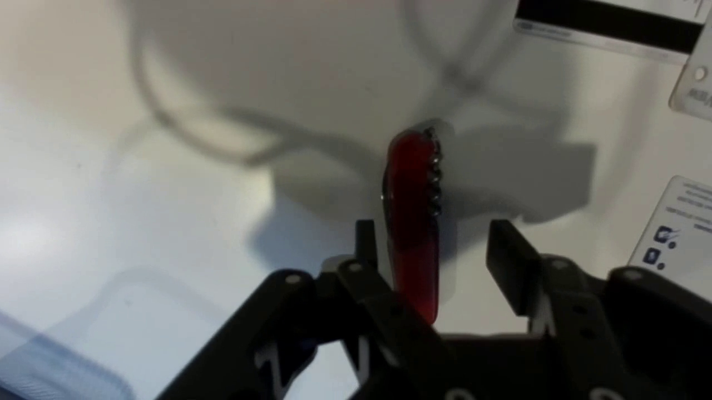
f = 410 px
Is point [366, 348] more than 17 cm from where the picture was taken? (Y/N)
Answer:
N
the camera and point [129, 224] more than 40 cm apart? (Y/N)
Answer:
N
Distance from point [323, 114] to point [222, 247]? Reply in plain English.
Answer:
Around 7.6 cm, point to point.
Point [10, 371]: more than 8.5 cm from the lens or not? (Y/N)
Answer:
Y
